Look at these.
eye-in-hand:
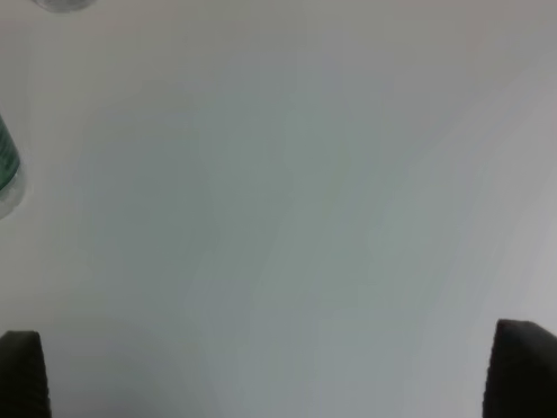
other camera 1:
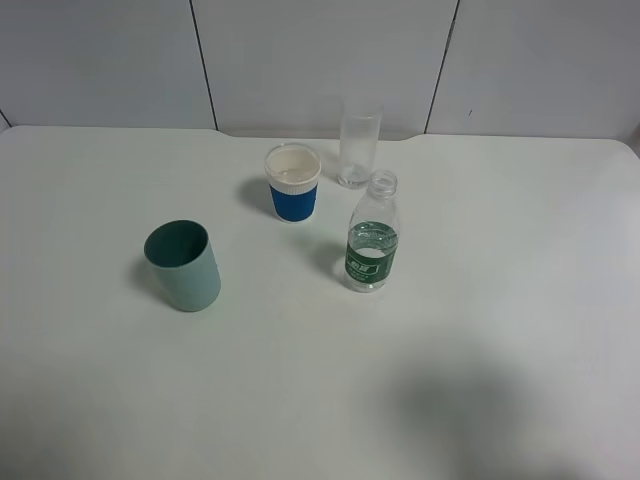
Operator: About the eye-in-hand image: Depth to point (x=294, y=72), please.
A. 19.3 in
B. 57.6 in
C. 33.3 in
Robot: A. 19.3 in
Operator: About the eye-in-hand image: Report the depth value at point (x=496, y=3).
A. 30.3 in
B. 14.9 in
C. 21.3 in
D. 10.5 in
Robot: C. 21.3 in
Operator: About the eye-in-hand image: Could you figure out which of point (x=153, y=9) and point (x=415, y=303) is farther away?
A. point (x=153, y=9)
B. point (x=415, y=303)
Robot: A. point (x=153, y=9)
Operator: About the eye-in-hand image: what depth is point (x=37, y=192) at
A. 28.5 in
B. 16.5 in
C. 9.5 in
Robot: B. 16.5 in
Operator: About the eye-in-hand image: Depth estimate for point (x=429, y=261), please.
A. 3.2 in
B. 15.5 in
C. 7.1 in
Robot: B. 15.5 in
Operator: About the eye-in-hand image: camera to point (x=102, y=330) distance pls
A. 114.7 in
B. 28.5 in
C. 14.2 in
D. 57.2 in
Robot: C. 14.2 in
